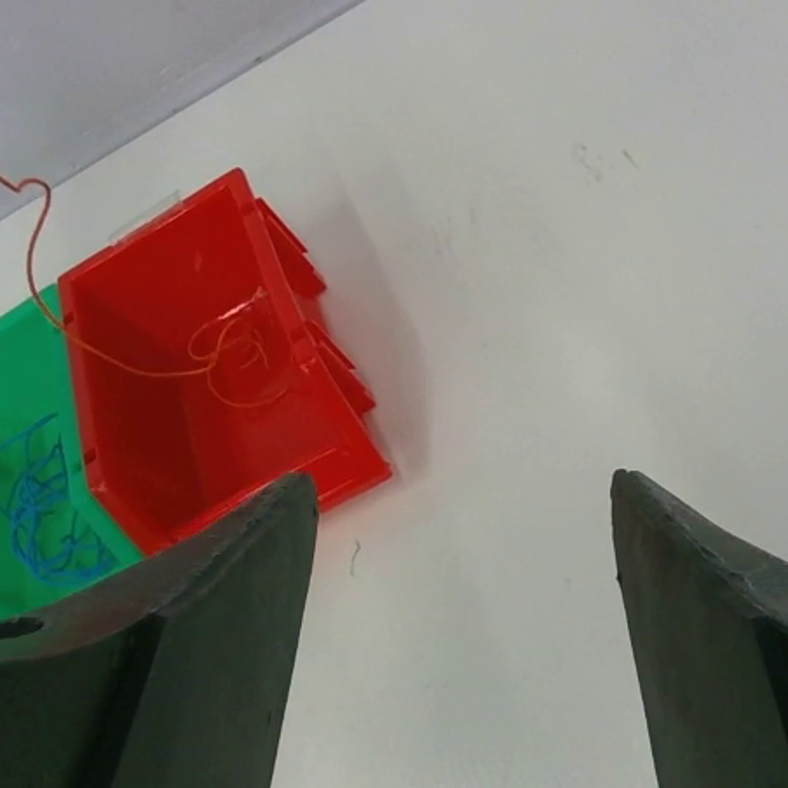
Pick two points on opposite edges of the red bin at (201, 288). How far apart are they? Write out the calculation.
Actual size ~ 12.7 cm
Edges: (79, 424), (324, 321)
Size in pixels = sqrt((324 - 79)**2 + (424 - 321)**2) = 266 px
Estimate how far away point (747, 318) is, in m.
0.35
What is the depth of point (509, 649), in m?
0.33
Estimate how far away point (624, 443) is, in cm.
34.6
